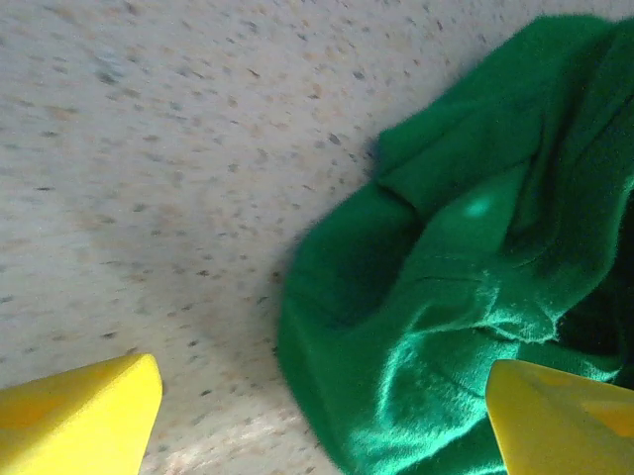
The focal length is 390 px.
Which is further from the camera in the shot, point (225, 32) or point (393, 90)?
point (393, 90)

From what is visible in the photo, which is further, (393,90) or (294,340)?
(393,90)

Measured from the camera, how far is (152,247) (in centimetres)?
11.2

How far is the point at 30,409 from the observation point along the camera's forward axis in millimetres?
72

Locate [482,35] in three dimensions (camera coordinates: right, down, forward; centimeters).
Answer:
(6.9, -8.4, 15.9)

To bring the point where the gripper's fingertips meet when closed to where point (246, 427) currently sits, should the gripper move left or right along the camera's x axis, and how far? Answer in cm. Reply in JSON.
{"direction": "left", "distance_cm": 2.4}

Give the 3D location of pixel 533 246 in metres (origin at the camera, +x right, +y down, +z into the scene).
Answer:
(0.068, 0.003, 0.119)

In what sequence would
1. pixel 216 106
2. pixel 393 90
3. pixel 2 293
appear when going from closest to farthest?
pixel 2 293 → pixel 216 106 → pixel 393 90

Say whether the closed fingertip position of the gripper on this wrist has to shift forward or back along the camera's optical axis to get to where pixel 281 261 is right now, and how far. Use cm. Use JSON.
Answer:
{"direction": "forward", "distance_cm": 3.3}

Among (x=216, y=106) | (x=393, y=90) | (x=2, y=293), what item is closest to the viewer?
(x=2, y=293)

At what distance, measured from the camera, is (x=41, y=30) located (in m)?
0.10

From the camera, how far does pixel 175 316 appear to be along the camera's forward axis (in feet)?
0.37

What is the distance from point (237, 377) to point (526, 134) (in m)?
0.12

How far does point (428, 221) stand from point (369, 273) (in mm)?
25

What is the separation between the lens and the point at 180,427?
114 millimetres

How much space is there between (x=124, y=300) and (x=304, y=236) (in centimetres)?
5.7

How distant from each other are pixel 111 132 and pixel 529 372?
0.399ft

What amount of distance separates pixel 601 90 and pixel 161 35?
130mm

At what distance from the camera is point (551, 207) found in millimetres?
119

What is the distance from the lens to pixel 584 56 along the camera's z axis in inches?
4.54

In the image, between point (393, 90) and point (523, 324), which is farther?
point (393, 90)

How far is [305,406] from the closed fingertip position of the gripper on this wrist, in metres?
0.03

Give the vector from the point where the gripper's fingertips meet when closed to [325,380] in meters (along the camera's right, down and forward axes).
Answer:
(0.001, 0.004, 0.010)

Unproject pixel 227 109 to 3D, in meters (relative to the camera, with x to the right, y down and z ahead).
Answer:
(-0.028, -0.040, 0.121)

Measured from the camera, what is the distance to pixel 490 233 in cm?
11.2

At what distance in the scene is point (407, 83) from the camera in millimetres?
145

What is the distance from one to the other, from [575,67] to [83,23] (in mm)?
144
